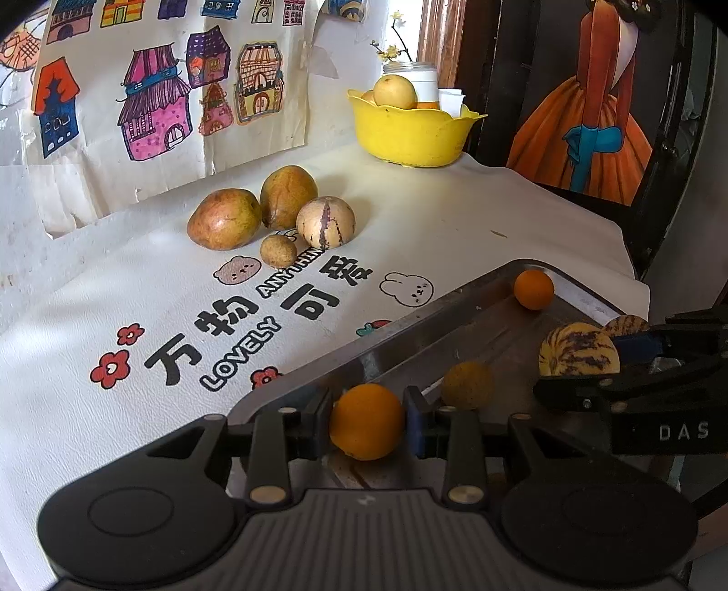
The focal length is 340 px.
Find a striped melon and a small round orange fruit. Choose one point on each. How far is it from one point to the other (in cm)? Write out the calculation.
Striped melon: pixel (577, 348), depth ≈ 15.7 cm
Small round orange fruit: pixel (367, 417), depth ≈ 13.1 cm
Difference in the image plane ≈ 11.6 cm
Depth difference = 15.7 − 13.1 = 2.6 cm
Straight-line distance = √(difference in the image plane² + depth difference²) = √(11.6² + 2.6²) = 11.9 cm
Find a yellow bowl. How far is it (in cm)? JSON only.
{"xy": [426, 138], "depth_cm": 41.3}
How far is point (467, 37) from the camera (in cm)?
44.5
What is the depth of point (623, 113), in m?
0.653
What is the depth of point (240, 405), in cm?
15.3
